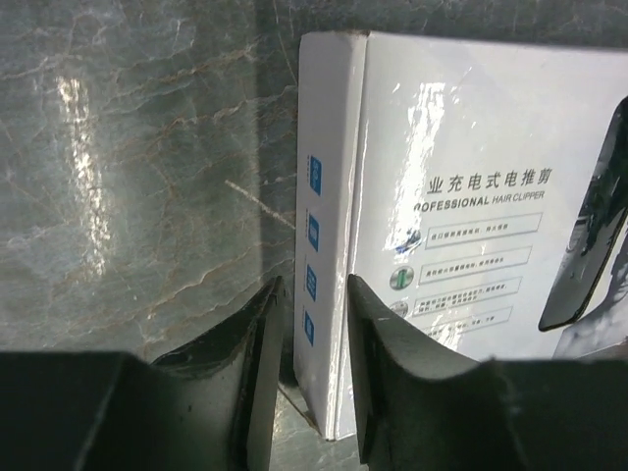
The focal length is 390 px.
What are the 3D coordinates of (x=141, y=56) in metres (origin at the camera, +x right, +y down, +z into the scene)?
(-0.075, -0.076, 0.160)

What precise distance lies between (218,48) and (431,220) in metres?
0.12

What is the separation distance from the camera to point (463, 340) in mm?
228

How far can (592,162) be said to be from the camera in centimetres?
20.8

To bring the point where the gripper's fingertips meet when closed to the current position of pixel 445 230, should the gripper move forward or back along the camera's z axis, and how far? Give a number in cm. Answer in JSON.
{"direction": "forward", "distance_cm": 3.5}

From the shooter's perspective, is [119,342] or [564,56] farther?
[119,342]

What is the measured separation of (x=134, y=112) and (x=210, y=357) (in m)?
0.14

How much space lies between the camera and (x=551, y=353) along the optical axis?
0.920 ft

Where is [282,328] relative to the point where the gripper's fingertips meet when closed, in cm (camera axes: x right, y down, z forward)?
(-1.2, 1.5, -0.7)

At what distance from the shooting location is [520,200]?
0.645 feet

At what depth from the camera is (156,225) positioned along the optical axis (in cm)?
19.2

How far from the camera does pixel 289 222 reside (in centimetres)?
21.9

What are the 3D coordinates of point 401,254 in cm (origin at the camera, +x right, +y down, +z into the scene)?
(3.8, 0.8, 18.1)

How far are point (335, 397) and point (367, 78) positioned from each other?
16.0 cm

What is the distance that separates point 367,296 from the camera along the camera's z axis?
119 millimetres

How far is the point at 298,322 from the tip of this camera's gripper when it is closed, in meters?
0.10

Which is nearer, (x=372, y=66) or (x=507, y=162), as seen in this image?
(x=372, y=66)

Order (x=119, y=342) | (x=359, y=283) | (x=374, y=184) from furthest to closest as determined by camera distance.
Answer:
1. (x=119, y=342)
2. (x=374, y=184)
3. (x=359, y=283)

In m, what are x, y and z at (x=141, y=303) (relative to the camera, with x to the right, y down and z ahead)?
(-0.096, 0.036, 0.206)

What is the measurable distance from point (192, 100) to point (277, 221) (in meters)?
0.08

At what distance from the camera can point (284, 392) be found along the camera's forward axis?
275mm

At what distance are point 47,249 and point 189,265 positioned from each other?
0.213 ft

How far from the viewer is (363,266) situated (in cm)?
17.5

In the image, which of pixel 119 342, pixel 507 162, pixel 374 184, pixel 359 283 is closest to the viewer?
pixel 359 283

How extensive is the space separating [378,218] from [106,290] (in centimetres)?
14.3

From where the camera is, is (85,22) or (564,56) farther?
(564,56)

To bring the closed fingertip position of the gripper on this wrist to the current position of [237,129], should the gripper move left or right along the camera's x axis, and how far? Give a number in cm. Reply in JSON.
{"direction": "left", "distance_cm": 3.8}
